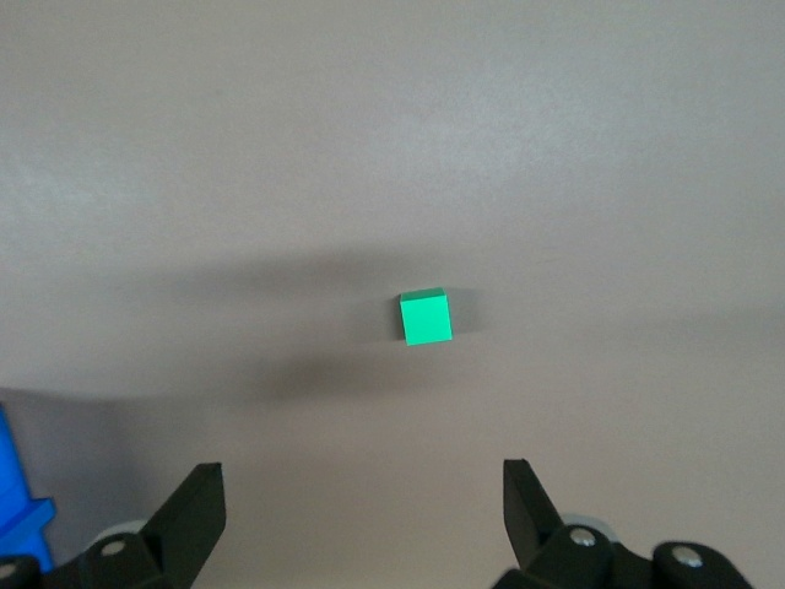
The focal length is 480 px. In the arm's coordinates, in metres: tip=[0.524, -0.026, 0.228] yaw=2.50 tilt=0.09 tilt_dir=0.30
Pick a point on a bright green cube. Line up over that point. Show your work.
Bright green cube: pixel (423, 307)
Spot straight below the gripper: (393, 316)
Offset right in the picture ≈ 0.023 m
Offset up in the picture ≈ 0.014 m
Picture right, in the arm's axes = (cos(yaw), sin(yaw)) = (cos(2.50), sin(2.50)) = (-0.801, 0.598)
Picture up, in the arm's axes = (-sin(yaw), cos(yaw)) = (-0.598, -0.801)
Move = offset right × picture right + offset up × picture up = 0.023 × (-0.801, 0.598) + 0.014 × (-0.598, -0.801) = (-0.027, 0.003) m
Target = tip + move = (0.524, -0.026) + (-0.027, 0.003) = (0.497, -0.023) m
Length of the move = √((-0.027)² + 0.003²) = 0.027 m
Lined up before the move (within 0.02 m)? 0.027 ≥ 0.02, so no
